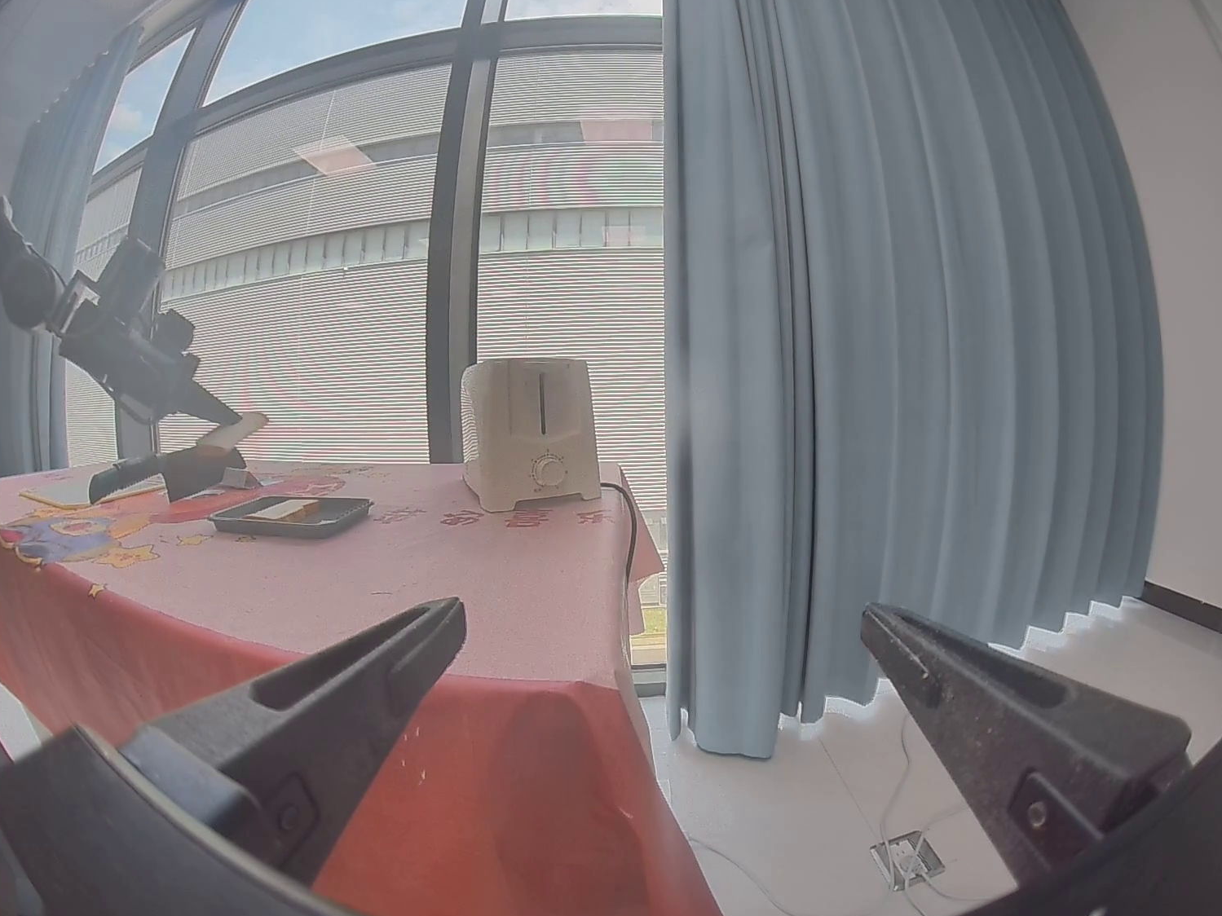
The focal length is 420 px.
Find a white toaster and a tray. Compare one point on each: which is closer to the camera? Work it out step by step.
White toaster: pixel (528, 424), depth ≈ 44.5 cm
Tray: pixel (316, 524), depth ≈ 30.5 cm
Depths: 30.5 < 44.5
Closer to the camera: tray
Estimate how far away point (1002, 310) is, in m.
0.938
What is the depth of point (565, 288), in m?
1.057
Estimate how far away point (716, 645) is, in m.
0.859
